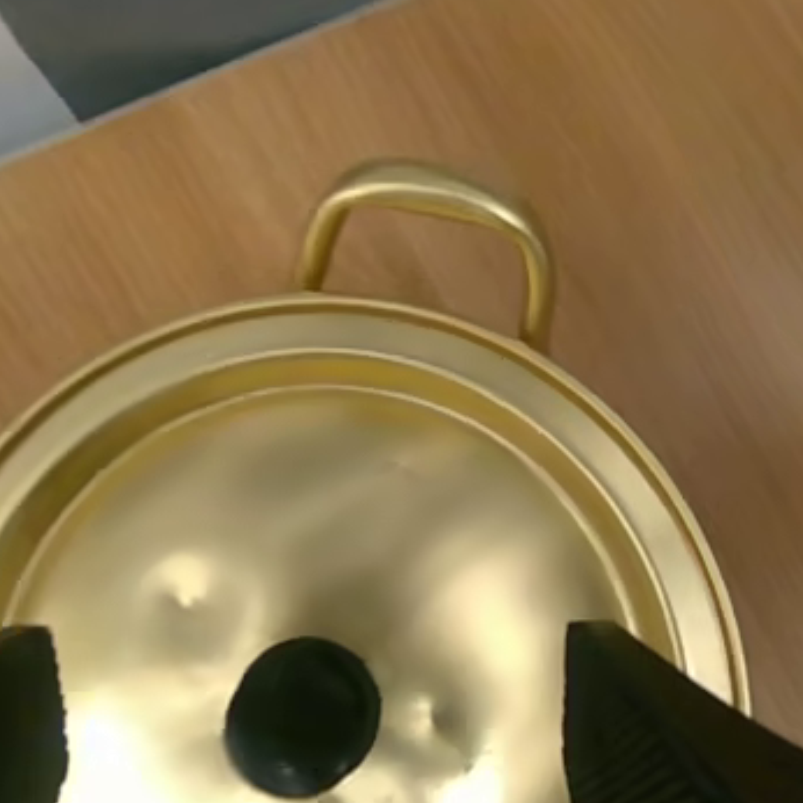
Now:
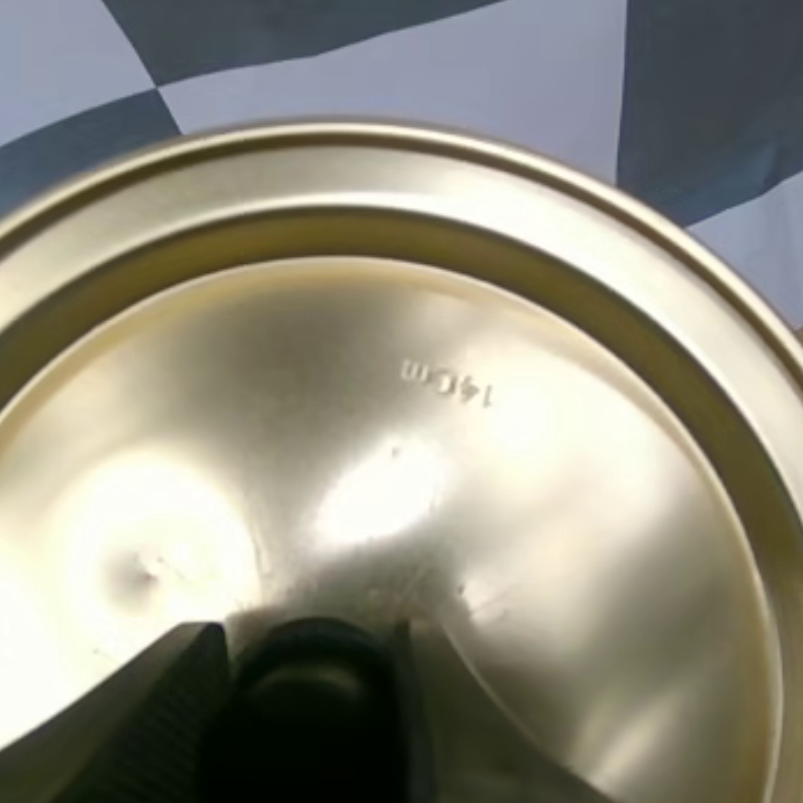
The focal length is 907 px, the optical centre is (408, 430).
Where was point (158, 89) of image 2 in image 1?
out of view
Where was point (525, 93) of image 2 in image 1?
out of view
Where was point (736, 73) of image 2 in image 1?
out of view
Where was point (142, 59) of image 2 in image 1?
out of view
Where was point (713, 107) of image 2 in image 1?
out of view
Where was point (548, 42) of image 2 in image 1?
out of view
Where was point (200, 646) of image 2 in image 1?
on the gripper
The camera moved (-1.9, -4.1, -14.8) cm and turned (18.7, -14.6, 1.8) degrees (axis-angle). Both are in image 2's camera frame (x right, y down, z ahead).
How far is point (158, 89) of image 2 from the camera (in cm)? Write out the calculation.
Same point in image 1: out of view, so can't triangulate
Depth by eye ≈ 29.3 cm
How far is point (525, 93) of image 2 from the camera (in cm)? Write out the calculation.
Same point in image 1: out of view, so can't triangulate
Depth by eye ≈ 32.2 cm
